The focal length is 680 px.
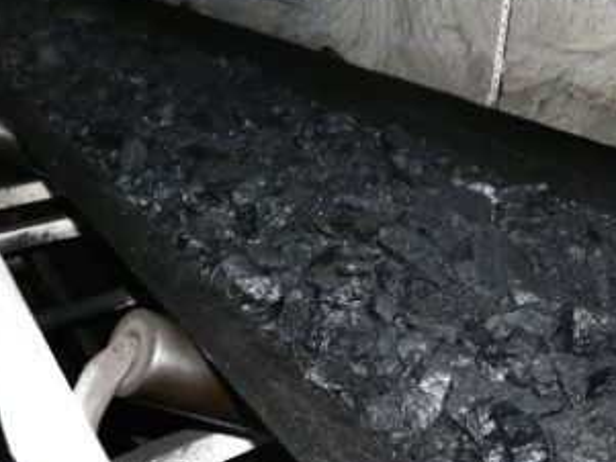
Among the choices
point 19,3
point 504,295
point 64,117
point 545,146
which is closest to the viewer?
point 504,295

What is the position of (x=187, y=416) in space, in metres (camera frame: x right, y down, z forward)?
(-0.27, 0.39, 1.50)

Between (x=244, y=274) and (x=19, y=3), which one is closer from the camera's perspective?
(x=244, y=274)

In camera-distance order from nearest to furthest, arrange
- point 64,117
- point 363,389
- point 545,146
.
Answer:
1. point 363,389
2. point 545,146
3. point 64,117

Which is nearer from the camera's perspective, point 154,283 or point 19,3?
point 154,283

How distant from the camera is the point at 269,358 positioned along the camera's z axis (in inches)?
57.6

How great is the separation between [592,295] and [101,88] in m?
2.15

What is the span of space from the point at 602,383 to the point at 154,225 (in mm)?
1145

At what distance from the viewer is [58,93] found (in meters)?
2.94

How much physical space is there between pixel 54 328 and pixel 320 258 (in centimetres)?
69

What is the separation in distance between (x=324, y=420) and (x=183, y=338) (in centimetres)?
34

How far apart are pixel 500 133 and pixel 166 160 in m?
1.08

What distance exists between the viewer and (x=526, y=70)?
2.48 m

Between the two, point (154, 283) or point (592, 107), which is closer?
point (154, 283)

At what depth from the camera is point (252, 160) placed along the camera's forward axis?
226cm

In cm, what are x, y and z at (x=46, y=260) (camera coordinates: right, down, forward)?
(-119, 13, 298)

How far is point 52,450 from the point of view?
32.8 inches

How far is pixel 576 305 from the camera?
5.33ft

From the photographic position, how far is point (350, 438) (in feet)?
4.21

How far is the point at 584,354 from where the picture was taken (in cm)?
152

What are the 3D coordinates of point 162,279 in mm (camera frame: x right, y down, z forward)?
(-365, 113, 1669)

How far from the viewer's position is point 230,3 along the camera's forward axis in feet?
13.9

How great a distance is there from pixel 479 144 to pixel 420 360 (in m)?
0.92
